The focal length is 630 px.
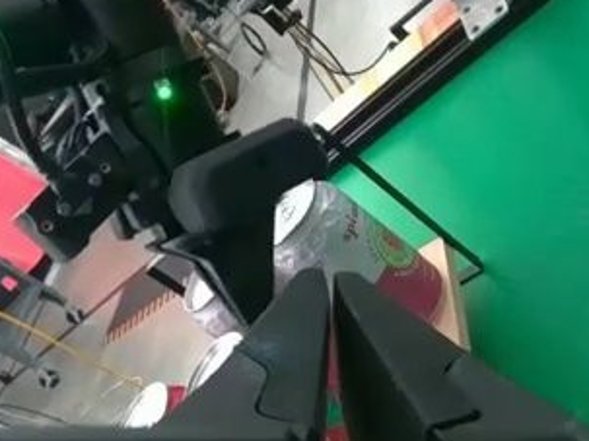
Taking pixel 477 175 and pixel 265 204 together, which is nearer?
pixel 265 204

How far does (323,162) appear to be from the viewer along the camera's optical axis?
0.260 metres

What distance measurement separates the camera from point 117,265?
14.154 feet

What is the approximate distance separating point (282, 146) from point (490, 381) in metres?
0.190

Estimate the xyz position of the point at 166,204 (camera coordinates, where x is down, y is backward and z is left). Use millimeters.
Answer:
(-8, -309, 64)

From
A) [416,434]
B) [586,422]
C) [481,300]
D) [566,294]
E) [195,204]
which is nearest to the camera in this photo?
[416,434]

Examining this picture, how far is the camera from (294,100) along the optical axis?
137.42 inches

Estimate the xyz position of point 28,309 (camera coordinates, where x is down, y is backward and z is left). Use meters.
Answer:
(0.642, -4.500, 1.925)

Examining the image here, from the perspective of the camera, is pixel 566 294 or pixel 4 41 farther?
pixel 566 294

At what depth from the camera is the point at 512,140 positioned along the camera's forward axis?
1.779 ft

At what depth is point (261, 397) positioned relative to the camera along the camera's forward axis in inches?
2.50

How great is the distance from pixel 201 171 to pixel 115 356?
3421 millimetres

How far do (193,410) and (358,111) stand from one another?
73.6 centimetres

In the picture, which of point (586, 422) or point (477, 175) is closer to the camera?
point (586, 422)

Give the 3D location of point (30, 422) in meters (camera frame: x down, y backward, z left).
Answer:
(1.112, -3.466, 1.461)

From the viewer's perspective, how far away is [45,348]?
4.416 meters

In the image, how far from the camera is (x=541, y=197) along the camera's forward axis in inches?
18.85

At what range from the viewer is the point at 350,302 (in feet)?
0.298

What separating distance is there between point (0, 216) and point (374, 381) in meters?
5.373

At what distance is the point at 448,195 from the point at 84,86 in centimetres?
36.6

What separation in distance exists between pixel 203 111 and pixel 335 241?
126 millimetres

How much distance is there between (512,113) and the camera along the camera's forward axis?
0.563m

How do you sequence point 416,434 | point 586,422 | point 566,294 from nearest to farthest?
point 416,434 < point 586,422 < point 566,294
